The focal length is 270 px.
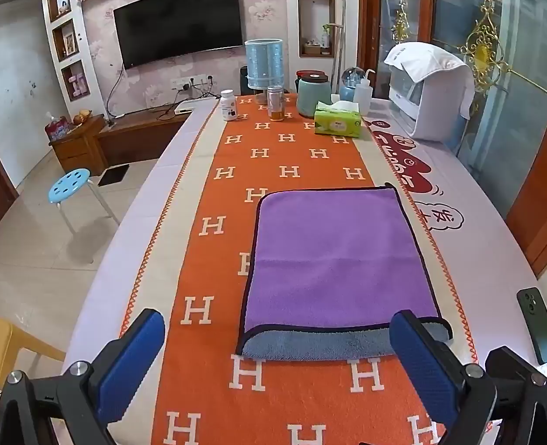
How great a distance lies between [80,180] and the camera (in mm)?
1220

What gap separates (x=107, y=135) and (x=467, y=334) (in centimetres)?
265.7

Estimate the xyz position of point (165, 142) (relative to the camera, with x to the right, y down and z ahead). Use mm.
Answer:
(-922, -692, 2104)

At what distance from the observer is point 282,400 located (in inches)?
10.61

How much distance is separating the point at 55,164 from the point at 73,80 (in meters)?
1.20

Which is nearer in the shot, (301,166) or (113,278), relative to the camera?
(113,278)

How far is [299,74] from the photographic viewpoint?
1794 mm

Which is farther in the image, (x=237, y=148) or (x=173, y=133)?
(x=173, y=133)

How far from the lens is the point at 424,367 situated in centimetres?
7.3

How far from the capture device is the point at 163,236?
0.48 m

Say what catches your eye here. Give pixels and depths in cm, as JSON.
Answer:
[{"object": "tissue box", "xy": [339, 121], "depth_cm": 70.1}, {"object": "white appliance", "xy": [429, 97], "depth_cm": 61.1}, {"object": "purple towel", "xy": [337, 263], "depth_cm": 40.8}]

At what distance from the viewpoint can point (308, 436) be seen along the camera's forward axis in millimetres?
234

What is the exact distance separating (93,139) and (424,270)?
2.62m

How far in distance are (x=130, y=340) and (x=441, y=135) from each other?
911mm

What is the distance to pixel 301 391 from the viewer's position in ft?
0.91

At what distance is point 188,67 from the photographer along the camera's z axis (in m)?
2.00

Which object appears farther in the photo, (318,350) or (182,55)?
(182,55)

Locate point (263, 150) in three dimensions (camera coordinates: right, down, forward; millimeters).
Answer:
(-27, -189, 686)
